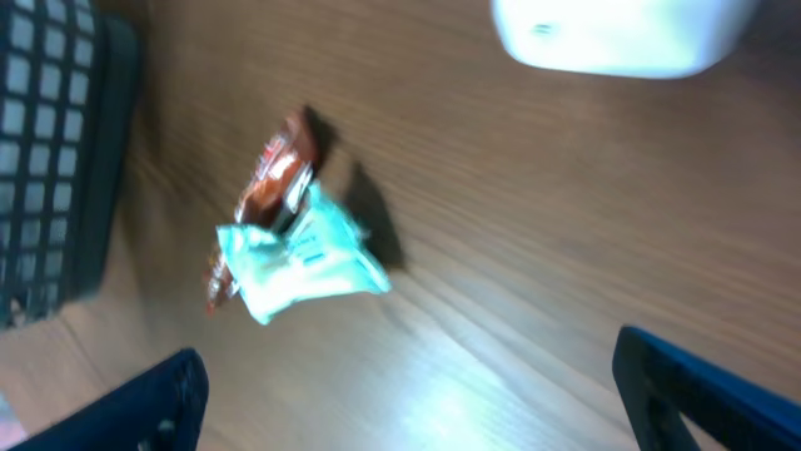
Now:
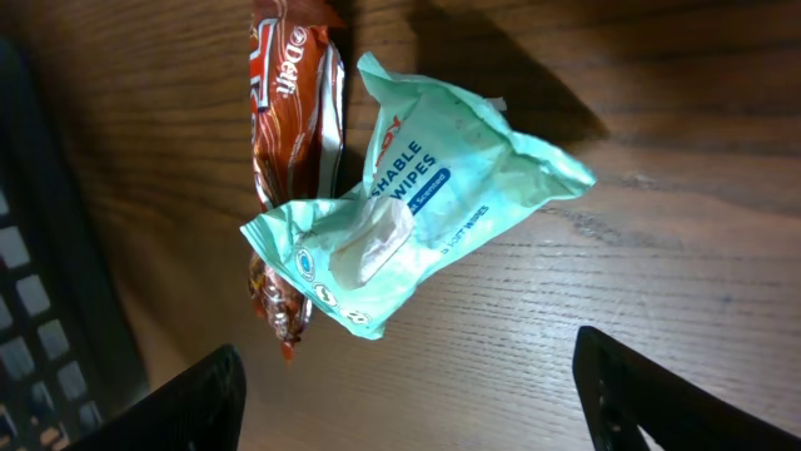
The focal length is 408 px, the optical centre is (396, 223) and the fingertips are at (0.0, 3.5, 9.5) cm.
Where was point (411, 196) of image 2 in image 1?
[304, 258]
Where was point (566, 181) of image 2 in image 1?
[374, 284]
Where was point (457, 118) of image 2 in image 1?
[339, 233]
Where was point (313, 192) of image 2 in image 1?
[268, 226]
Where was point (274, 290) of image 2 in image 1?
[220, 270]
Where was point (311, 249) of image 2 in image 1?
[250, 258]
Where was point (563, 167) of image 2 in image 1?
[377, 278]
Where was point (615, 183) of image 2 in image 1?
[403, 295]
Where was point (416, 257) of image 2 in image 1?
[296, 287]
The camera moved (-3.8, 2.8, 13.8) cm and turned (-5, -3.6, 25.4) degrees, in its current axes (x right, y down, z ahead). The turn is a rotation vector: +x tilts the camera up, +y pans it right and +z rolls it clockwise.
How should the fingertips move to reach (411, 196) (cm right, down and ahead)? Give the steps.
In image 1: (304, 258)
Lens distortion: small
With the camera's turn undone = (304, 258) rotated by (5, 3.6, -25.4) degrees = (346, 253)
Parallax in x = 346 − 411 = -65 px
Pixels from centre = 346 − 396 = -50 px
Depth = (focal length × move right − pixels from centre × move ahead) / parallax = (408 × (-3.8) − (-50) × 13.8) / (-65) = (-1550.4 − (-690)) / (-65) = -860.4 / (-65) = 13.2 cm
Right of the camera = (x − centre x) × depth / focal length = (411 − 396) × 13.2 / 408 = 0.5 cm
Down from the camera = (y − centre y) × depth / focal length = (196 − 223) × 13.2 / 408 = -0.9 cm
From the fingertips = (right, down, depth) − fingertips = (0.5, -0.9, 13.2) − (0.0, 3.5, 9.5) = (0.5, -4.4, 3.7) cm
Would closing now pinch that exact spot? no
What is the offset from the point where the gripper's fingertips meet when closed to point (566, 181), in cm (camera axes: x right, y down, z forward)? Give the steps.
In image 1: (374, 284)
Lens distortion: small
With the camera's turn undone = (374, 284) rotated by (5, 3.6, -25.4) degrees = (419, 247)
Parallax in x = 419 − 566 = -147 px
Pixels from centre = 419 − 396 = 23 px
Depth = (focal length × move right − pixels from centre × move ahead) / parallax = (408 × (-3.8) − 23 × 13.8) / (-147) = (-1550.4 − 317.4) / (-147) = -1867.8 / (-147) = 12.7 cm
Right of the camera = (x − centre x) × depth / focal length = (566 − 396) × 12.7 / 408 = 5.3 cm
Down from the camera = (y − centre y) × depth / focal length = (181 − 223) × 12.7 / 408 = -1.3 cm
From the fingertips = (right, down, depth) − fingertips = (5.3, -1.3, 12.7) − (0.0, 3.5, 9.5) = (5.3, -4.8, 3.2) cm
Would closing now pinch that exact spot? no
